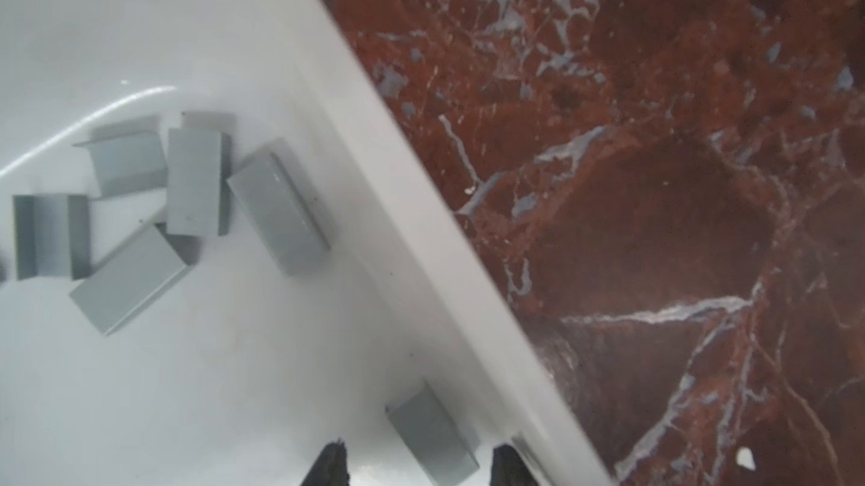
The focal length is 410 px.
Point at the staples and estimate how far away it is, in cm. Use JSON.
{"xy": [201, 181], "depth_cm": 9.8}
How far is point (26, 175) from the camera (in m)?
0.099
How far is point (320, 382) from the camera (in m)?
0.109
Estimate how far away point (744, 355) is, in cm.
12.2
